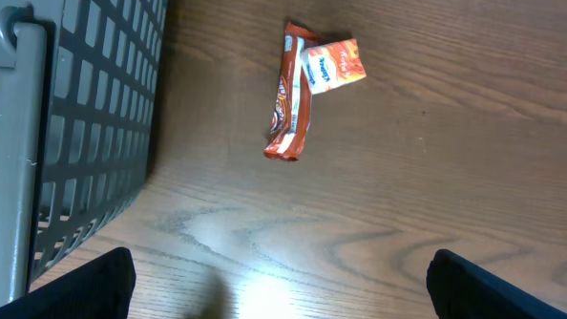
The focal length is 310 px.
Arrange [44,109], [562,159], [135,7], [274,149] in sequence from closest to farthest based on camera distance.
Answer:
[44,109]
[135,7]
[274,149]
[562,159]

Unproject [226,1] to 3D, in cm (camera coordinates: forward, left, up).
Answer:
(40.0, 7.4, 20.6)

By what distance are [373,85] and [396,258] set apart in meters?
0.236

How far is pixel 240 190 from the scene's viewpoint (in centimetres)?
40.4

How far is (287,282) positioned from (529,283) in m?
0.341

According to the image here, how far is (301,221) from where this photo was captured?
1.349 feet

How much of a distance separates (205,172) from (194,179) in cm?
1.7

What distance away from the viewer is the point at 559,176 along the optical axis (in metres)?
0.440

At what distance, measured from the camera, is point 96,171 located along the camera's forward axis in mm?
222

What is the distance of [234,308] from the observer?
15.96 inches

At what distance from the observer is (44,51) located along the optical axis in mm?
125

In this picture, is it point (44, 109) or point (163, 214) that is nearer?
point (44, 109)

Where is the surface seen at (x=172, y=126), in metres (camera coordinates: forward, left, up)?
(0.396, 0.143, 0.042)

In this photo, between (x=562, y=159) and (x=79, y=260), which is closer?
(x=79, y=260)

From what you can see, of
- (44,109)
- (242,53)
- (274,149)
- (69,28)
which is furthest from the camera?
(242,53)

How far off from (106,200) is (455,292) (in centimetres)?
25.6

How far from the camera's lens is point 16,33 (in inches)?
4.78

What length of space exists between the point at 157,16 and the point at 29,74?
0.229 m

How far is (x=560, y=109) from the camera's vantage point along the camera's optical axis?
43.9 centimetres

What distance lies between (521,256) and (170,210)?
1.597ft

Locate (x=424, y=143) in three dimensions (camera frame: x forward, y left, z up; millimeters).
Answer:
(423, -192, 21)

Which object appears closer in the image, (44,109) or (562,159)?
(44,109)

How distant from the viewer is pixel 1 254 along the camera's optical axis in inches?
5.02
